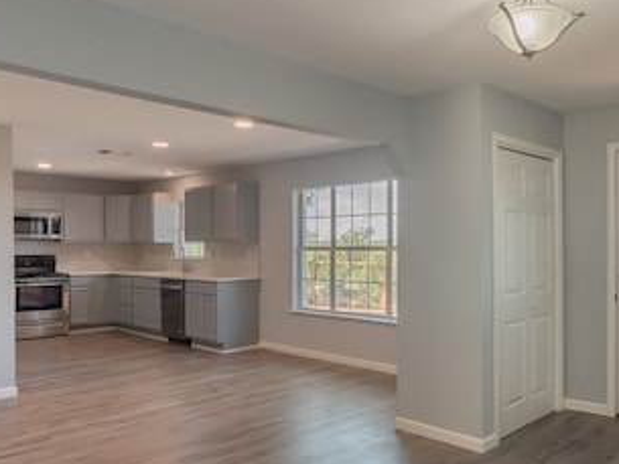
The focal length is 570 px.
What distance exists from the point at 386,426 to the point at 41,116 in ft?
12.3

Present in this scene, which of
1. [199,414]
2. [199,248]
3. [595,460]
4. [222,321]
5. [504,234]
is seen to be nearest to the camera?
[595,460]

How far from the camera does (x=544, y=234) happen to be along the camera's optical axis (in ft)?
13.8

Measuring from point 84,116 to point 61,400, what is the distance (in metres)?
2.43

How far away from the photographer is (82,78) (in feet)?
8.87

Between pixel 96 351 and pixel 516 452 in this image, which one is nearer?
pixel 516 452

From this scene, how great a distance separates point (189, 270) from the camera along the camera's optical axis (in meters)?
9.43

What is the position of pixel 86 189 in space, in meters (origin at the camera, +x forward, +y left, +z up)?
(9.99, 3.35, 0.65)

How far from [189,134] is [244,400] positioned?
8.50ft

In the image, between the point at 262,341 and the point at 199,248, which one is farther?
the point at 199,248

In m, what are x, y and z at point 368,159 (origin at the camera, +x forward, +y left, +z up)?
(6.37, -0.70, 0.80)

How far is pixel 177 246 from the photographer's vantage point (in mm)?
9617

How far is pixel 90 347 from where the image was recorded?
8201 millimetres

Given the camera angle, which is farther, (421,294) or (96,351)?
(96,351)

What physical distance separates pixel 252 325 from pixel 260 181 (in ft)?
6.22

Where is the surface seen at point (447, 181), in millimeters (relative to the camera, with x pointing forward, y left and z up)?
(3837, -966, 347)

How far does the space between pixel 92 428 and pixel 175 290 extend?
12.1 ft

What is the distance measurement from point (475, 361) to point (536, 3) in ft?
7.40

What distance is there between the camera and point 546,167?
4.26 metres

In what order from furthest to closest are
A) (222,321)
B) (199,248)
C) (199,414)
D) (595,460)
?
1. (199,248)
2. (222,321)
3. (199,414)
4. (595,460)

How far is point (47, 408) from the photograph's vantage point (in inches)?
206

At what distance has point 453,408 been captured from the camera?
377cm

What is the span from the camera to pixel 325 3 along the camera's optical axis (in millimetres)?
2588
